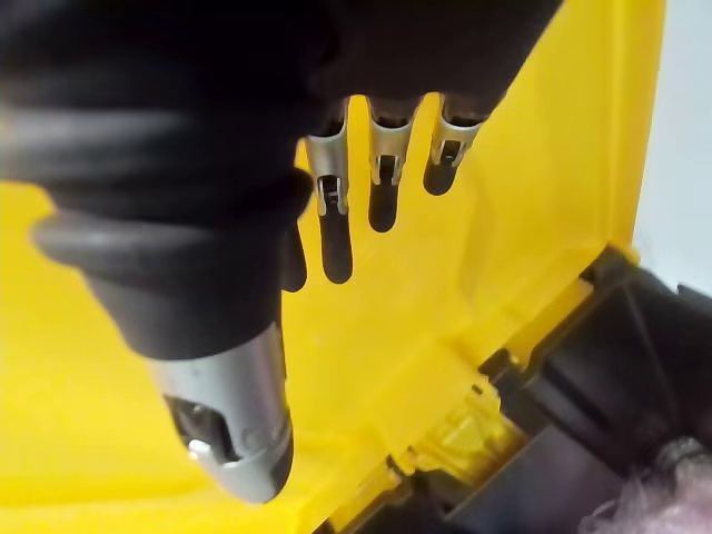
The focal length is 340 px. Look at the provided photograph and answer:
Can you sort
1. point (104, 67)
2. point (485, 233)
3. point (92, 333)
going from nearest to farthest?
point (104, 67) < point (92, 333) < point (485, 233)

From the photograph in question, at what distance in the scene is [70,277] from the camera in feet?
0.52

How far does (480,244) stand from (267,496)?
0.20 meters

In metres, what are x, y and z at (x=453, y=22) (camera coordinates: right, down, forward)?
(0.015, -0.037, 0.048)

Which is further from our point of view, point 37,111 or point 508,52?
point 508,52

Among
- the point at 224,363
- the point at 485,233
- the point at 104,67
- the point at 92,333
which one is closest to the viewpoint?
the point at 104,67

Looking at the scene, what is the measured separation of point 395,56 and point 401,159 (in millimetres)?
85

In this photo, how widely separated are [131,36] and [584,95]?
274 mm

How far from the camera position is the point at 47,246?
0.05 meters

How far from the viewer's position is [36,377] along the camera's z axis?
0.17m

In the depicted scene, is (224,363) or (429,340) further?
(429,340)

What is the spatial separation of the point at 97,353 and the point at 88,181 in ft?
0.55

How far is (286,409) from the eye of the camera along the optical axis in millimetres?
77

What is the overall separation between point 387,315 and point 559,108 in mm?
174

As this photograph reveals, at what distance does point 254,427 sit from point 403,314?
0.18 metres

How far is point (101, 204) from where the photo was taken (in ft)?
0.15

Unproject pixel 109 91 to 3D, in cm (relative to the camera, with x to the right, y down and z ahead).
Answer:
(-2.7, -2.1, 3.7)

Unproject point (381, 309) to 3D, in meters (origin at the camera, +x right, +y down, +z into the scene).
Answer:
(0.023, 0.020, 0.226)

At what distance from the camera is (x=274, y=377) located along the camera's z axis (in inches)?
2.71

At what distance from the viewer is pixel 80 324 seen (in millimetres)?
166

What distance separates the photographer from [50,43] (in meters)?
0.03

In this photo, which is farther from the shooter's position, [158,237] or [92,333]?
[92,333]

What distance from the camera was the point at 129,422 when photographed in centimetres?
19.3
